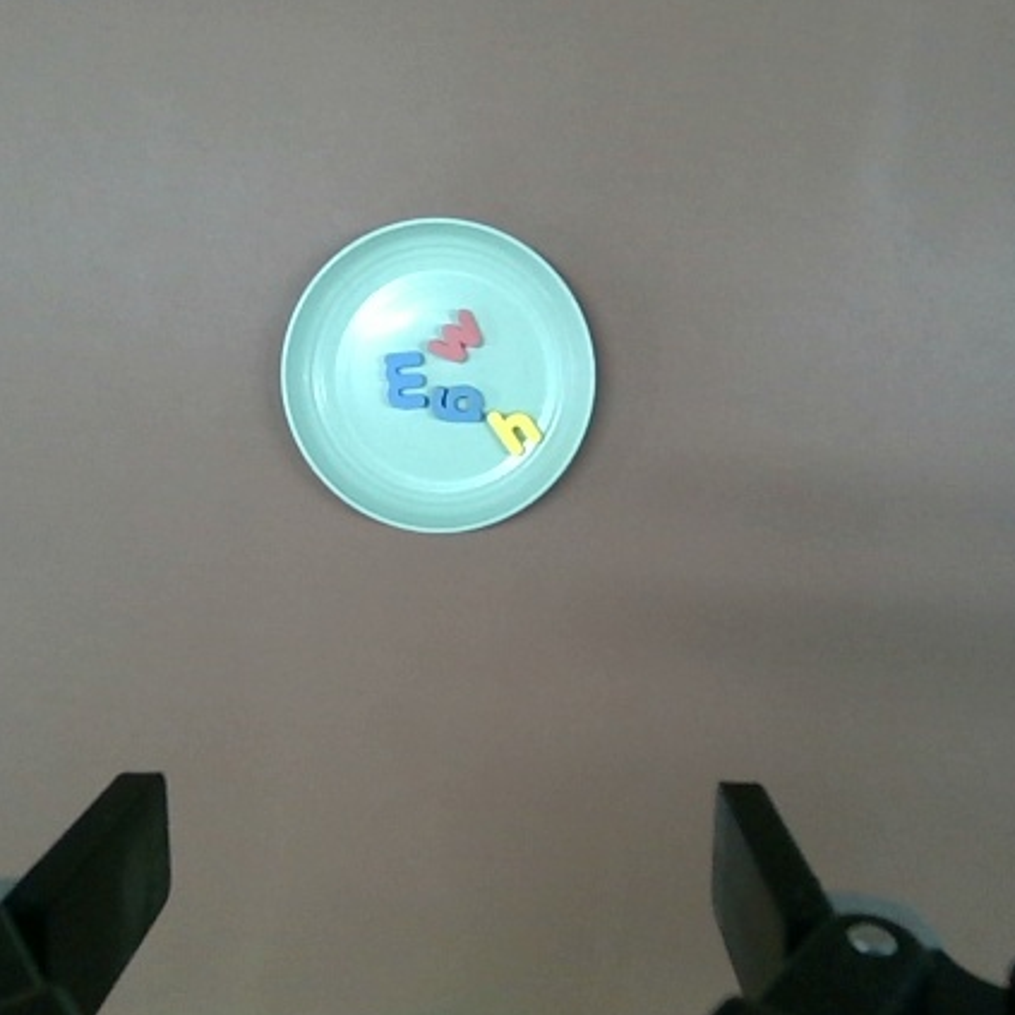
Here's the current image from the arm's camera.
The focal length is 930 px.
Planning a pinch grasp on the blue plate at (437, 358): how wide is it? Answer: about 199mm
What distance is the blue plate at (437, 358) from the camera at? Answer: about 610mm
